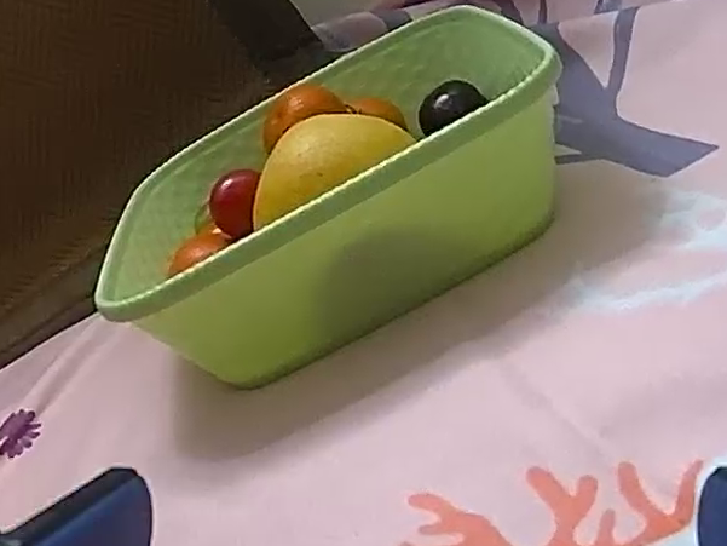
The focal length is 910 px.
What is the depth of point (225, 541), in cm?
24.1
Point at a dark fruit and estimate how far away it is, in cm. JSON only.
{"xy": [230, 201], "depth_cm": 32.2}
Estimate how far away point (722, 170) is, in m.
0.28
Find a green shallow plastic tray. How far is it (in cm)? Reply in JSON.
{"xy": [457, 201], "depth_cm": 27.9}
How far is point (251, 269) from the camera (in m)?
0.27
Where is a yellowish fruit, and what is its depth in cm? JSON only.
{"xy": [317, 151], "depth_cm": 28.8}
